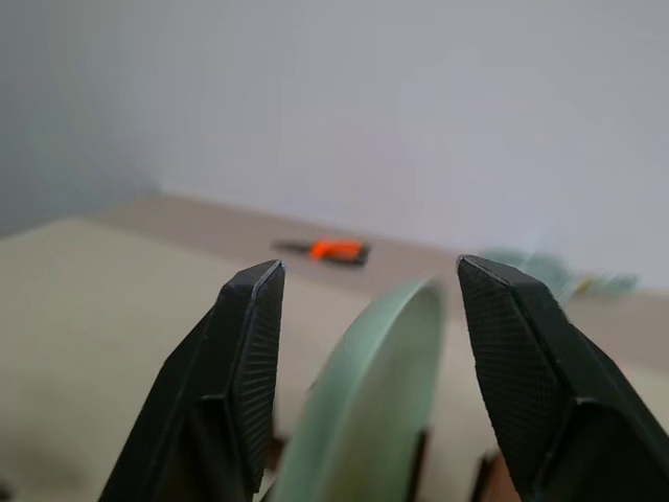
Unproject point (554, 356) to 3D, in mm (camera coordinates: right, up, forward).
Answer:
(34, -16, 61)

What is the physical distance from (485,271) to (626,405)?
0.112 ft

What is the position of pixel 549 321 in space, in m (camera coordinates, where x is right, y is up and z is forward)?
(0.036, -0.012, 0.067)

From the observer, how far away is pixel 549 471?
63mm

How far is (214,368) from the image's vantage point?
0.062 metres

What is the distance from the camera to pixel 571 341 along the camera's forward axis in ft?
0.208

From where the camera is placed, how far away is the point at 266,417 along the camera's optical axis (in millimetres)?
75

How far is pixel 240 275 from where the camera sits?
3.31 inches

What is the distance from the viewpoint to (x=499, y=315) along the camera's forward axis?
77 millimetres

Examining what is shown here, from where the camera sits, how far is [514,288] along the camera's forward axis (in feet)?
0.245

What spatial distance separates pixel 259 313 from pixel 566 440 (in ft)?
0.170

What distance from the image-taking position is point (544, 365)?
62 millimetres

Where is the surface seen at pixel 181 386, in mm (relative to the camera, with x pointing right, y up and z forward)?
(-22, -20, 60)

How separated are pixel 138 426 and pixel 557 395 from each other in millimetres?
61

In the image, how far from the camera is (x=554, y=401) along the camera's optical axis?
0.060m
